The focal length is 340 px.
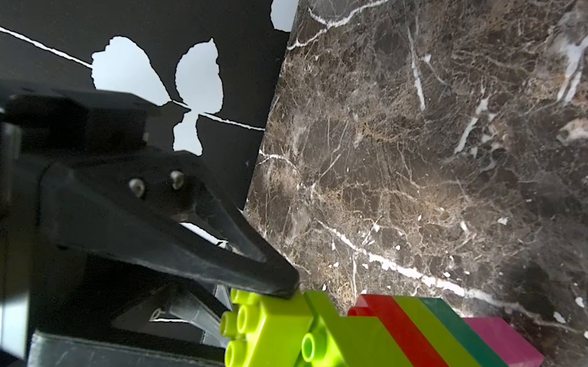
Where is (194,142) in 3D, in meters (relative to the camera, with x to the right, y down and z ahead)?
(-0.160, -0.060, 0.639)

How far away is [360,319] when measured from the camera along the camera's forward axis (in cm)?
13.2

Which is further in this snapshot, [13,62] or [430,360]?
[13,62]

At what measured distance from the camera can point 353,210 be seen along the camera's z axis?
33.5cm

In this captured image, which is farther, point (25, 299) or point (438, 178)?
point (438, 178)

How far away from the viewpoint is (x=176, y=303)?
0.174 meters

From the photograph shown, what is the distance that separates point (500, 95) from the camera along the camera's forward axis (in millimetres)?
209

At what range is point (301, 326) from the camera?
12.6cm

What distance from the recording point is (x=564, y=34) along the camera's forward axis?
179 mm

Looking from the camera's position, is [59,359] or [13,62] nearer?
[59,359]

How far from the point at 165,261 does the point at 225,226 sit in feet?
0.112

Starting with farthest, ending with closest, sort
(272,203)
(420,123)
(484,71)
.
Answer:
(272,203), (420,123), (484,71)

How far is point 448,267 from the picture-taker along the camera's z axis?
8.55 inches

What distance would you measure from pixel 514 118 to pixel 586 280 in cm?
10.0

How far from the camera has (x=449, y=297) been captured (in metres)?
0.211

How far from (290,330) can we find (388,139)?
220 mm

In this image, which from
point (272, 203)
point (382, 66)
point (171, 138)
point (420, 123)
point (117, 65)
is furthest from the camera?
point (171, 138)

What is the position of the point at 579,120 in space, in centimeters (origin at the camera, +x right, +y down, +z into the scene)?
(15.2, -3.3, 16.1)

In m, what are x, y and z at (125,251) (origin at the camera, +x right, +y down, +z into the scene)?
(-0.052, 0.021, 0.122)

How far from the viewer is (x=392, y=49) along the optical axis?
0.327 meters

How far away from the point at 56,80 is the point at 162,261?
0.540 metres

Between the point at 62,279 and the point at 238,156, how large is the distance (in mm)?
536

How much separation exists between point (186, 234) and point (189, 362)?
49mm
